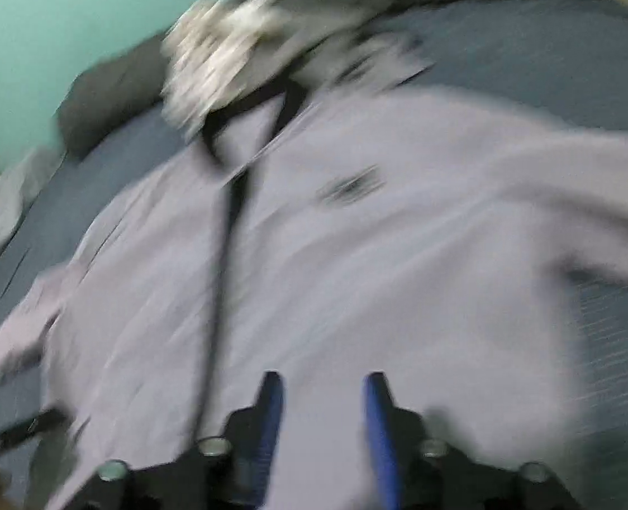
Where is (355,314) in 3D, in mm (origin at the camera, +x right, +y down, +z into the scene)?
(22, 32, 182)

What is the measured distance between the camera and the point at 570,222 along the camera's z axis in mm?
179

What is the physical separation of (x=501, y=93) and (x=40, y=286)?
0.549 meters

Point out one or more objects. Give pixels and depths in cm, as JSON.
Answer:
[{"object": "jacket", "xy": [380, 259], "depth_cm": 18.9}]

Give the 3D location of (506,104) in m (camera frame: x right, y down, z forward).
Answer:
(0.189, -0.156, 0.280)

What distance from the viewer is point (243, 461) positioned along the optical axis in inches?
2.90

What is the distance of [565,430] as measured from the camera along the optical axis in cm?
11.4

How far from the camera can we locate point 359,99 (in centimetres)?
30.2

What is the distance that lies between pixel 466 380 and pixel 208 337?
14.8 cm

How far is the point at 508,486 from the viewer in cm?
5.7

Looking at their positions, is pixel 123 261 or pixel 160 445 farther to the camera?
pixel 123 261

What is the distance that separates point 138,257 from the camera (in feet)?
0.871

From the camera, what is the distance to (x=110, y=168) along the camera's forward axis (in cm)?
41.8

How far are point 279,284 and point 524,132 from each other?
0.220m

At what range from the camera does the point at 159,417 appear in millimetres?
174

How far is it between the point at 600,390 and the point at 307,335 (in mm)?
165

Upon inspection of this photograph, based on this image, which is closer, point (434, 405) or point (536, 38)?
point (434, 405)

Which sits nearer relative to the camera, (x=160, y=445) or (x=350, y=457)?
(x=350, y=457)
